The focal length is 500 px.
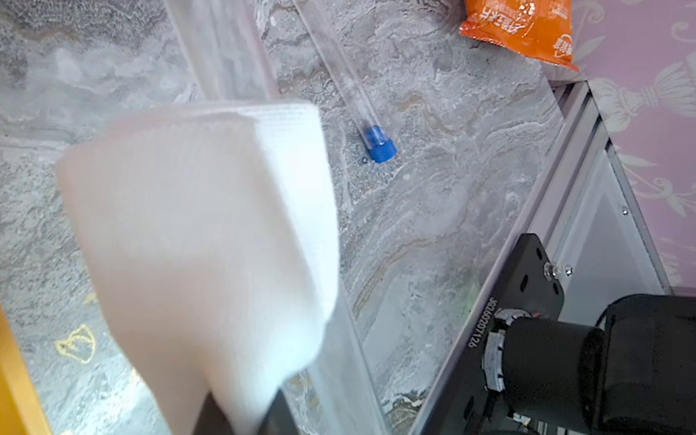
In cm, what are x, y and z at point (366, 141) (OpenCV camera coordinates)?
(1.0, -4.6, 32.3)

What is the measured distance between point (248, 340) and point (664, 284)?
28.24 inches

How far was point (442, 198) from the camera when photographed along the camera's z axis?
0.38 meters

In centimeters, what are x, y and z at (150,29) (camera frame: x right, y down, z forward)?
(-9.5, -8.4, 21.7)

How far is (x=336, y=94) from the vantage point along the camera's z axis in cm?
31.0

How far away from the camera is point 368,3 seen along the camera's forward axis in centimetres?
33.4

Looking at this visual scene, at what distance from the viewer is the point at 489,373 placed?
0.39 m

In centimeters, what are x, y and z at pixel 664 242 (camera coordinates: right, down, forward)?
(35.5, 1.7, 67.6)

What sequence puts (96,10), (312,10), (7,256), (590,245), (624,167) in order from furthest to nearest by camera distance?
(624,167)
(590,245)
(312,10)
(96,10)
(7,256)

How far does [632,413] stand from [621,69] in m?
0.37

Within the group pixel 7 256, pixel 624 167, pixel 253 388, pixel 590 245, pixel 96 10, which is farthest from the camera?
pixel 624 167

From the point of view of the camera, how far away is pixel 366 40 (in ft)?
1.09

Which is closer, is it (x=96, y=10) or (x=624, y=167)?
(x=96, y=10)

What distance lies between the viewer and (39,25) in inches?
7.09

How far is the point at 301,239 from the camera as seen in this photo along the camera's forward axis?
0.300 ft

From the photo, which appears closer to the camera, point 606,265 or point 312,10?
point 312,10

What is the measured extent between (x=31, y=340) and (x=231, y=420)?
142mm

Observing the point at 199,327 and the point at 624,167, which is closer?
the point at 199,327

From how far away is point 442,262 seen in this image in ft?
1.25

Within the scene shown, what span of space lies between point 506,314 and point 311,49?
0.772 feet

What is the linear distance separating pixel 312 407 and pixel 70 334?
14.1 cm

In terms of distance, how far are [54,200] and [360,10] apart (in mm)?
228

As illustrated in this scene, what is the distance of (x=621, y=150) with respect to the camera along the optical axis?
62.4 centimetres
